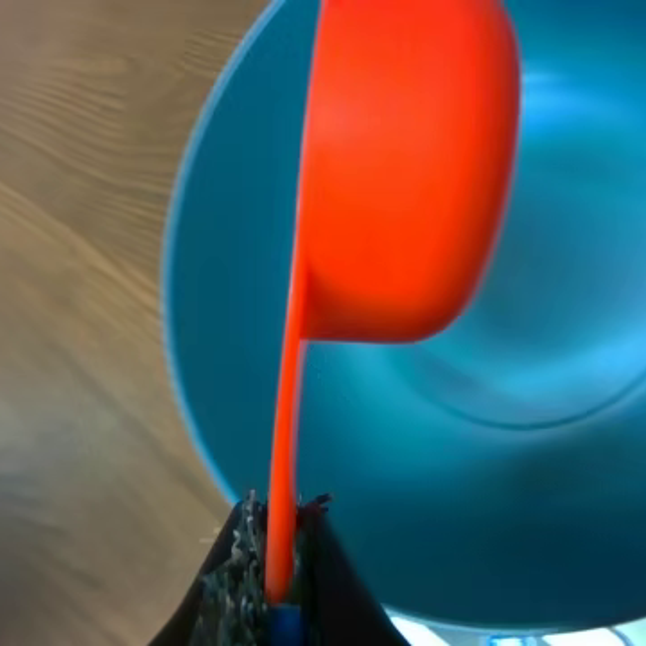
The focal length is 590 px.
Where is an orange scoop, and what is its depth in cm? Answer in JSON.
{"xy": [413, 87], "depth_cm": 8.6}
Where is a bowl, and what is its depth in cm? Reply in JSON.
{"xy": [576, 456], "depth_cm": 15.3}
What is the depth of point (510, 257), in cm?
17.6
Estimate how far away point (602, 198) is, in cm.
16.2
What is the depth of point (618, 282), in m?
0.16
